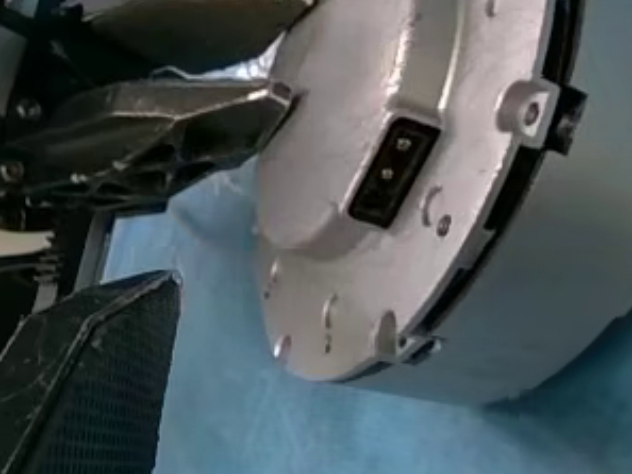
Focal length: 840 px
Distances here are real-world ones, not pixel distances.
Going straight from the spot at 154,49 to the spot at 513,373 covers 11.1 centimeters.
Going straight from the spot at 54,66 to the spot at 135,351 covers 11.7 centimeters.
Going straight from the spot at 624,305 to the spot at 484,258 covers 2.3 centimeters.
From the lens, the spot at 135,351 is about 8.6 centimeters away.
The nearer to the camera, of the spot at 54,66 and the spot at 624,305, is the spot at 624,305.
